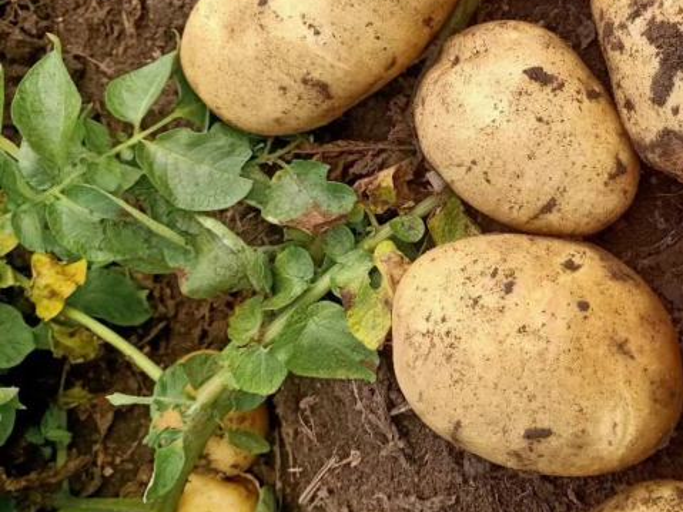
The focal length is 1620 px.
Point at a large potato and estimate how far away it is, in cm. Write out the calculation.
Location: (538, 354)
Endpoints: (395, 300), (680, 408)
Apparent size = √((680 - 395)² + (408 - 300)²) = 305 px
Real size ≈ 10.2 cm
Depth = focal length × real size / apparent size = 1620 × 10.2 / 305 = 54.2 cm
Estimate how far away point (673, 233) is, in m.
0.60
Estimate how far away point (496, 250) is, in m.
0.55
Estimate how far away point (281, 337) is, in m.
0.58
